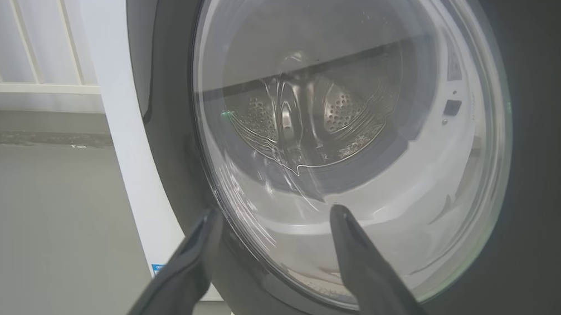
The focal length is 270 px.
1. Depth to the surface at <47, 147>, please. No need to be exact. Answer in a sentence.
As far as I can tell, the surface at <47, 147> is 113 cm from the camera.
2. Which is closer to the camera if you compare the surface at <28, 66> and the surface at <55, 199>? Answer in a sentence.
From the camera's viewpoint, the closer of the surface at <28, 66> and the surface at <55, 199> is the surface at <55, 199>.
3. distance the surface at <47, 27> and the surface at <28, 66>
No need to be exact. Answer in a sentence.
Between the surface at <47, 27> and the surface at <28, 66>, the distance is 18 cm.
